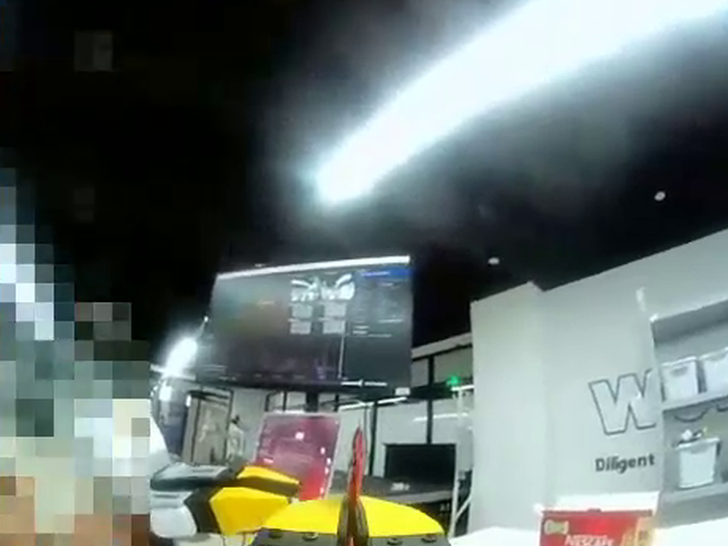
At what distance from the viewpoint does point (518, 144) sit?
6.154 ft

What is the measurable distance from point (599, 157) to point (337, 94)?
1698mm

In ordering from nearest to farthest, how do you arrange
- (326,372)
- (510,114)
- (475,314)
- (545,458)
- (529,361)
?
1. (326,372)
2. (510,114)
3. (545,458)
4. (529,361)
5. (475,314)

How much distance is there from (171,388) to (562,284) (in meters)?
5.763

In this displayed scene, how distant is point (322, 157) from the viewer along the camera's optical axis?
2098mm

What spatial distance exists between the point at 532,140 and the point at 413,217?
1.066m

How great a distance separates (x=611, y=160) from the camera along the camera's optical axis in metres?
1.743

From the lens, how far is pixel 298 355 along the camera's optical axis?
802mm

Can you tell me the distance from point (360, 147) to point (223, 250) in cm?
180.6

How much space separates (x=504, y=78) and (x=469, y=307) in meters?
2.555

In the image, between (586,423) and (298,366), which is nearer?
(298,366)

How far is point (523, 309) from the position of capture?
9.226 feet

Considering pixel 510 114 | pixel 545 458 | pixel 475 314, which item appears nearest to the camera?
pixel 510 114

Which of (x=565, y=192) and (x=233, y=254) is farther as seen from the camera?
(x=233, y=254)

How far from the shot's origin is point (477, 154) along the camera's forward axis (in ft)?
6.548

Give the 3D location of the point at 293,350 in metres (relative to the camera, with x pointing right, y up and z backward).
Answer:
(-0.177, -0.192, -0.812)

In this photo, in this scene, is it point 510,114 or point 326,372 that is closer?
point 326,372

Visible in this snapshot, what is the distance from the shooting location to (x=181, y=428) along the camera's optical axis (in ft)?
14.737

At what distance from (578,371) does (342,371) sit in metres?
2.529

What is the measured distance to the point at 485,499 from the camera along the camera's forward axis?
2212 millimetres

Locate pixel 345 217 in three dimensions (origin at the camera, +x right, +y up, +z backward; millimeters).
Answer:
(-135, 426, -2545)

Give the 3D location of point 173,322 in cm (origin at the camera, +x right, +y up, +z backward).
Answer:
(-262.7, -57.7, -406.8)

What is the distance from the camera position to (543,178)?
2030mm
